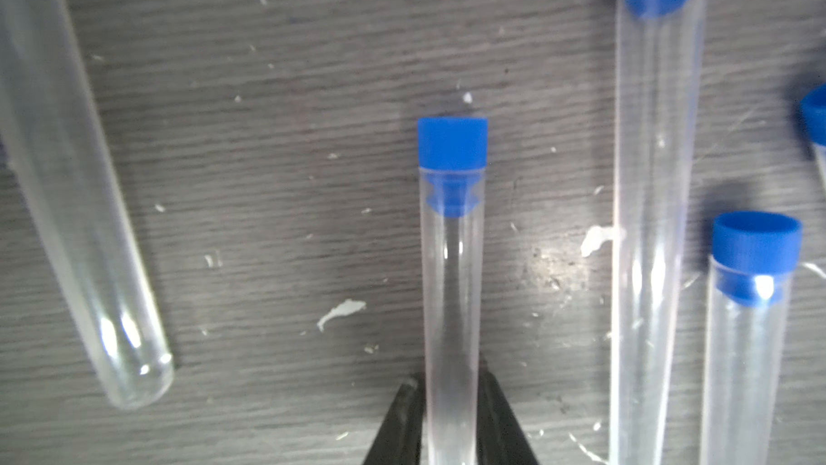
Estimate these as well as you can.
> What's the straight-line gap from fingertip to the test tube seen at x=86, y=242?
About 0.105 metres.
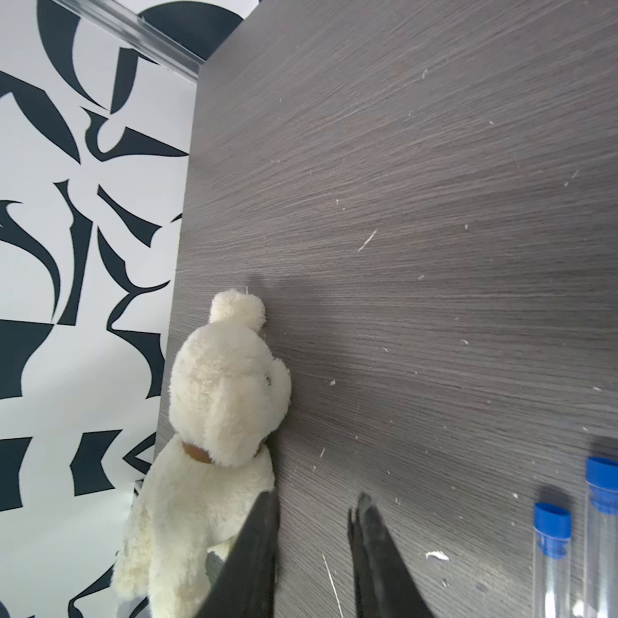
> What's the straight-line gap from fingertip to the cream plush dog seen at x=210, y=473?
About 0.230 metres.
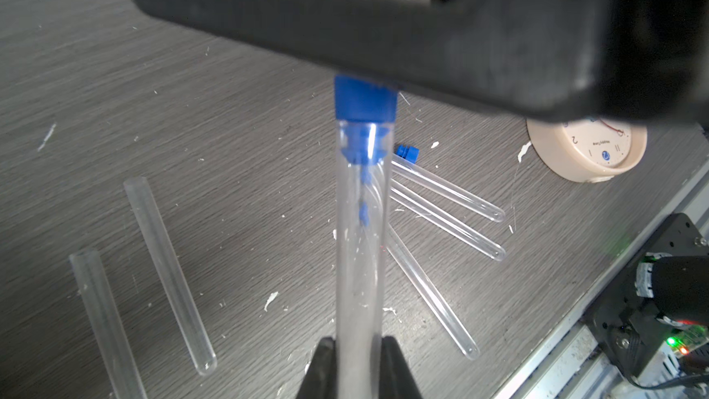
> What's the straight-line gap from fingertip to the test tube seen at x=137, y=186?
About 0.220 metres.
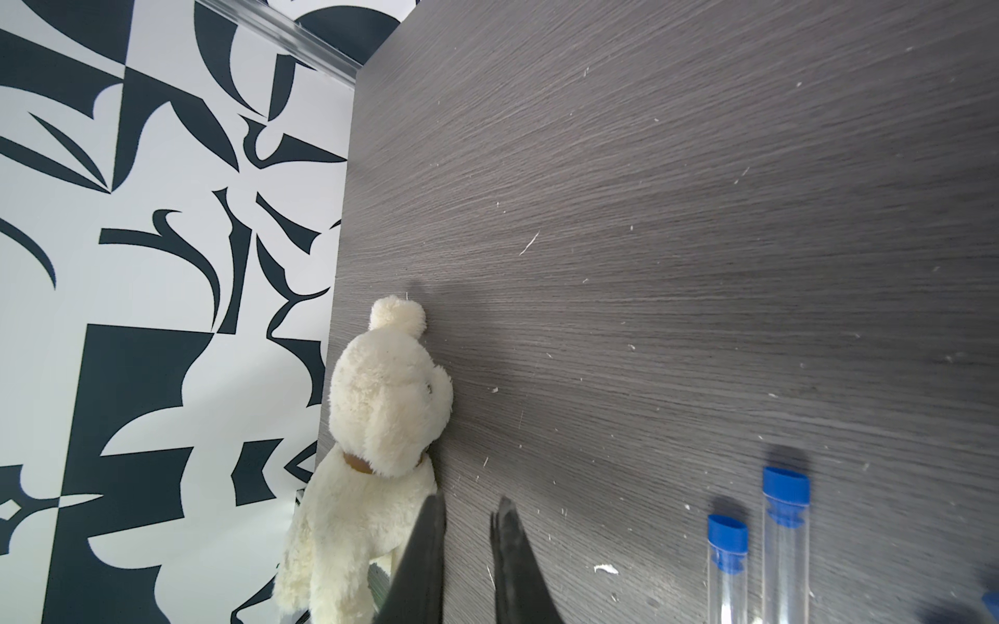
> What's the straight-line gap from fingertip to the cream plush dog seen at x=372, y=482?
About 0.226 metres.
